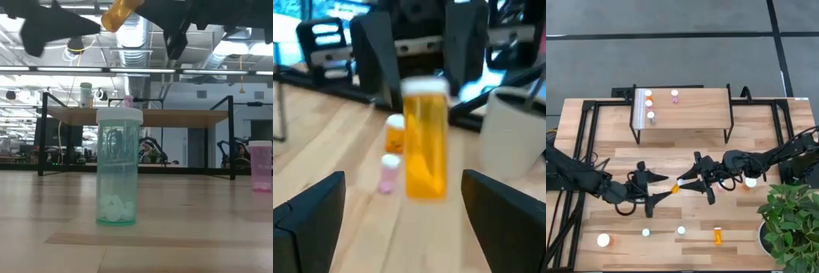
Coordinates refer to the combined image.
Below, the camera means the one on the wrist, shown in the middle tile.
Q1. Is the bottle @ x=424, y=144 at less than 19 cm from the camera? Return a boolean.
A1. true

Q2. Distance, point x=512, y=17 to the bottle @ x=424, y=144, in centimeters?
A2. about 13.8 cm

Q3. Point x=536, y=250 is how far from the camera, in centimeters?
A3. about 6.6 cm

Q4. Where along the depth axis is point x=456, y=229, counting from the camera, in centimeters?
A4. about 35.8 cm

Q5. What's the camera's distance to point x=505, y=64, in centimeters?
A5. about 21.7 cm

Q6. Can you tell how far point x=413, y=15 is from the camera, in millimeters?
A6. about 189 mm

